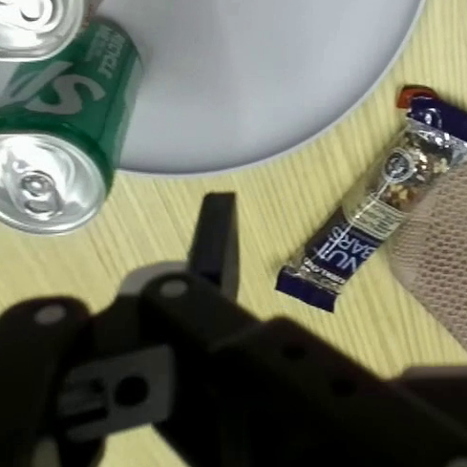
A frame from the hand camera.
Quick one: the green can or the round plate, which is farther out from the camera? round plate
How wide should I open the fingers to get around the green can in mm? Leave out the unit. 54
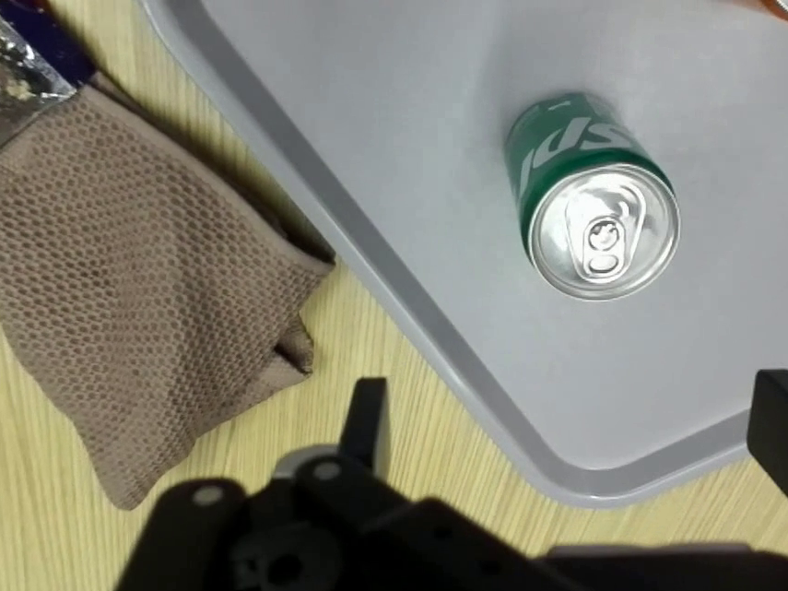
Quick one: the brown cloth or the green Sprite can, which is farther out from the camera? brown cloth
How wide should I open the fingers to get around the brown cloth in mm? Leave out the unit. 144
